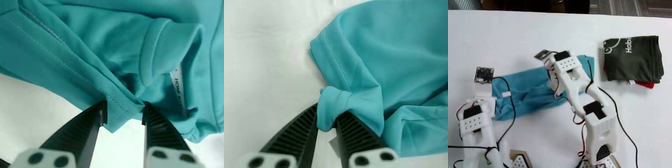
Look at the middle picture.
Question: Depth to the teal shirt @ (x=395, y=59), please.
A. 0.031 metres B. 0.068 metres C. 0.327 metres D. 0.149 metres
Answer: D.

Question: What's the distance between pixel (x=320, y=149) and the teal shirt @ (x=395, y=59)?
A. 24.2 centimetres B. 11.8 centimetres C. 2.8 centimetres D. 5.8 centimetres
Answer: B.

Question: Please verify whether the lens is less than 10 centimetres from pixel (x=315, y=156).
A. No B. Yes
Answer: A.

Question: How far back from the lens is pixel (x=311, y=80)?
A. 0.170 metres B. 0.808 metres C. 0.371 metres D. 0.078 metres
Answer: A.

